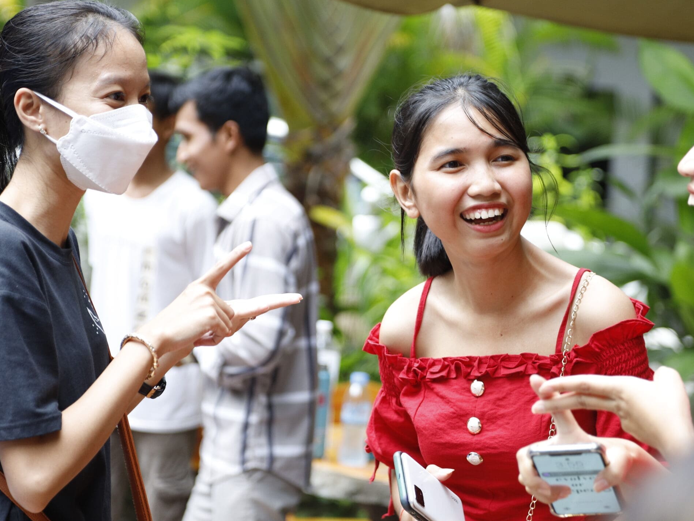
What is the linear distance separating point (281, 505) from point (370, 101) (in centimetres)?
900

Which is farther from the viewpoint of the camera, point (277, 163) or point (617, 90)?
point (617, 90)

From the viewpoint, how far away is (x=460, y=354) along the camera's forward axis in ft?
6.16

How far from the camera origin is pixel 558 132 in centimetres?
1203

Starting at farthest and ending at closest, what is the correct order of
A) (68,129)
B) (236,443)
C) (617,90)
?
(617,90), (236,443), (68,129)

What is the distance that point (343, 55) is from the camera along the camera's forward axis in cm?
513

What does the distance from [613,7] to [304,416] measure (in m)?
1.69

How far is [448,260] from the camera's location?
206 centimetres

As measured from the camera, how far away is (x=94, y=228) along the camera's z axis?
3.71 m

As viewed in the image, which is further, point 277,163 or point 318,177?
point 277,163

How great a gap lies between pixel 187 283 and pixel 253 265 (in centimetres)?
79

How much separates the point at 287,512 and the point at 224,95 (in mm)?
1595

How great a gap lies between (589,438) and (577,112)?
432 inches

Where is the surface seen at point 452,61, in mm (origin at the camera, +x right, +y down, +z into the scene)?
(1256, -2361, 10269)

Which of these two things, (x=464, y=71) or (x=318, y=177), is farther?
(x=318, y=177)

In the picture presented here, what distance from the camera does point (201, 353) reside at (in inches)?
124

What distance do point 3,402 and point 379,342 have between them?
0.86 m

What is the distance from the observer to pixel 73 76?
165 centimetres

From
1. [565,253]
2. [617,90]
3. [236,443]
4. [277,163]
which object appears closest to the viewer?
[236,443]

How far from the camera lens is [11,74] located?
1671 millimetres

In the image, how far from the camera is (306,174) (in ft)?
17.7

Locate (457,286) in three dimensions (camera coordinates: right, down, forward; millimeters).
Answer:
(255, 59, 1976)

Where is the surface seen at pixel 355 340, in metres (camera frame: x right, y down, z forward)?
(0.05, 0.50, 5.29)
